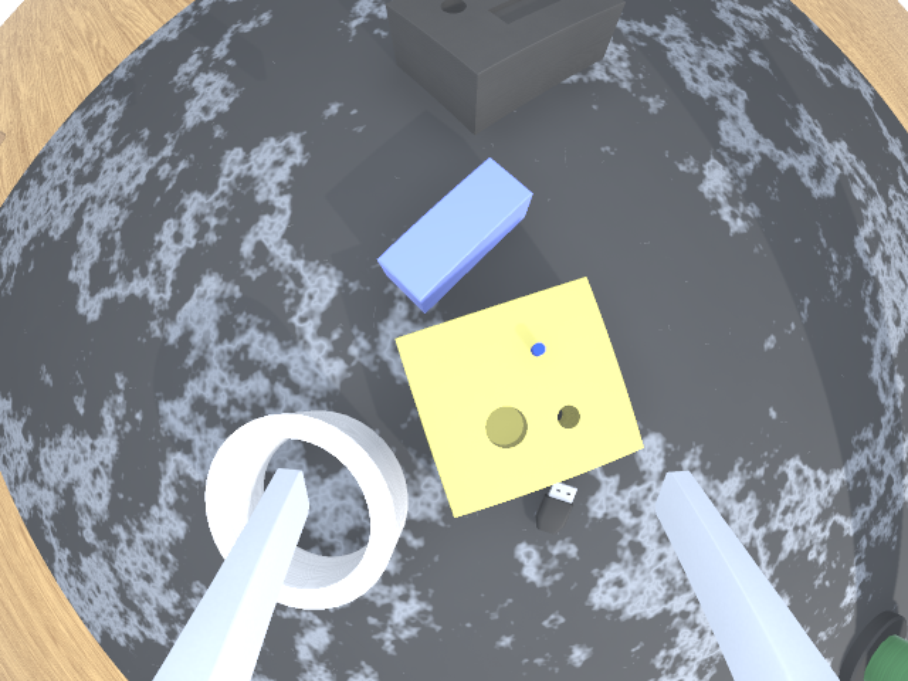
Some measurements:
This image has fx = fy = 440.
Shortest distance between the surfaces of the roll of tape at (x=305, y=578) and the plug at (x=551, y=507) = 71 millimeters
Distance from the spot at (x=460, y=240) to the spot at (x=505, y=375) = 70 millimeters
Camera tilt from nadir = 7°
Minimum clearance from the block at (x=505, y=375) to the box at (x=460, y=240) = 14 millimeters
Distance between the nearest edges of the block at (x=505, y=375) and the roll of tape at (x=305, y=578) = 23 millimeters
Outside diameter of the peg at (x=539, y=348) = 6 millimeters
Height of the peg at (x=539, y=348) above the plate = 7 millimeters
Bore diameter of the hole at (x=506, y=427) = 20 millimeters
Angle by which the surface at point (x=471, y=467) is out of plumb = 90°
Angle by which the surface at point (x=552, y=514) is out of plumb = 89°
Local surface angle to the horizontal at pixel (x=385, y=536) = 0°
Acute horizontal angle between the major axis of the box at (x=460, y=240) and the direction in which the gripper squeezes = 47°
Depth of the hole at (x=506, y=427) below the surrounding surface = 14 millimeters
